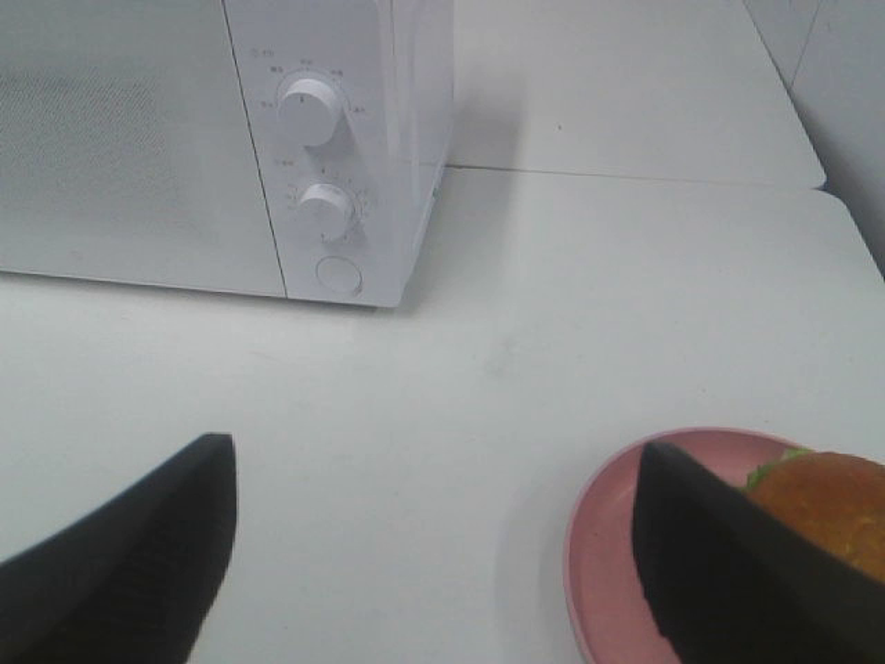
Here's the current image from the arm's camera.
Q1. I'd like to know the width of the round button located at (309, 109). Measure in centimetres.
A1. 3.7 cm

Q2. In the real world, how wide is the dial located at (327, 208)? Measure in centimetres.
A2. 3.9 cm

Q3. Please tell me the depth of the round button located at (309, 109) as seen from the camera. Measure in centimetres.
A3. 42.3 cm

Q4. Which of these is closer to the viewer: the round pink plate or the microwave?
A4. the round pink plate

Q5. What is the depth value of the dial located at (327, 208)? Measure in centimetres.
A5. 47.1 cm

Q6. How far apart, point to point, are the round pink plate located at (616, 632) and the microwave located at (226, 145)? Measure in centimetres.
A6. 38.2 cm

